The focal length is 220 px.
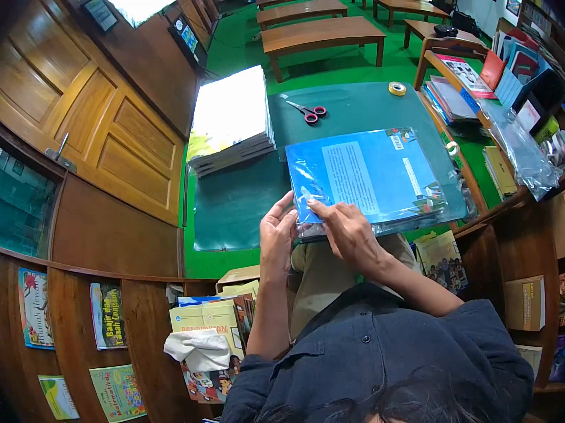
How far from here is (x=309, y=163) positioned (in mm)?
434

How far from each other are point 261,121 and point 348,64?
147.9cm

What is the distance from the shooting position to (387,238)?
1.771 feet

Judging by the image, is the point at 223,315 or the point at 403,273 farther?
the point at 223,315

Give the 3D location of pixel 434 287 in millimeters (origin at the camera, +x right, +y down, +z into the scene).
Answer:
(249, 125, 274)

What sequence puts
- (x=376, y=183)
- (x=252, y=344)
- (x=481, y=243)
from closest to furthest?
(x=252, y=344)
(x=376, y=183)
(x=481, y=243)

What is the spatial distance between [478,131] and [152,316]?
1.638m

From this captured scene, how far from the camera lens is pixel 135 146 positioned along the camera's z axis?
0.986 metres

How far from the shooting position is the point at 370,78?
54.85 inches

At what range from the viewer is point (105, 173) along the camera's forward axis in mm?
776

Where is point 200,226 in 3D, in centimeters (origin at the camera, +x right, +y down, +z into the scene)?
(-18.4, 3.3, 46.0)

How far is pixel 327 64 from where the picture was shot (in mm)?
1364

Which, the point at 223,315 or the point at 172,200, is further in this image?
the point at 172,200

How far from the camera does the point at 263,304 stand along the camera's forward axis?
0.317 m

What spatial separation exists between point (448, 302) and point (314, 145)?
40.5 centimetres

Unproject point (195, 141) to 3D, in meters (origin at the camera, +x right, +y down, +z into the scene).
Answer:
(-0.212, -0.171, 0.481)

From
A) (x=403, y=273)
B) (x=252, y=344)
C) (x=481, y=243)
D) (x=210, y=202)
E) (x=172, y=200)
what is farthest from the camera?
(x=172, y=200)

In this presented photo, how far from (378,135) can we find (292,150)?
0.634 ft

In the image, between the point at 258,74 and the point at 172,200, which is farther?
the point at 172,200

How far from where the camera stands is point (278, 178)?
0.463 meters

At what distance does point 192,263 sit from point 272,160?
101.7 centimetres

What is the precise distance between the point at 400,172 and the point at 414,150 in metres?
0.072

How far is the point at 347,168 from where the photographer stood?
1.354 ft
